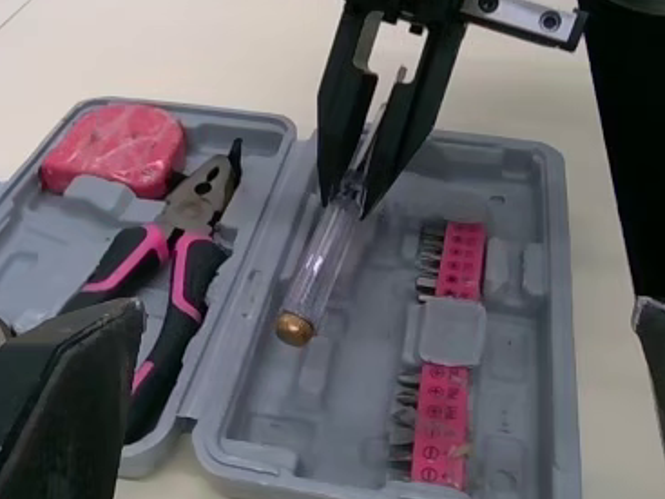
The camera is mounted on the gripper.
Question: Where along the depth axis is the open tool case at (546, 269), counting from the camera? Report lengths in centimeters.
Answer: It's 28.2 centimeters away.

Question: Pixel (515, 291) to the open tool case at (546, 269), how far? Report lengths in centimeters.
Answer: Looks like 1.5 centimeters.

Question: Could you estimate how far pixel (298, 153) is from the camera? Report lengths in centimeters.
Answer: I'd say 33.5 centimeters.

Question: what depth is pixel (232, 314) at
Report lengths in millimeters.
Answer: I'd estimate 259 millimeters.

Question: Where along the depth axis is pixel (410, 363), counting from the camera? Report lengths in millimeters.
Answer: 249 millimeters from the camera.

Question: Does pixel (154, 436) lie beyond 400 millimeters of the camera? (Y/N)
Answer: N

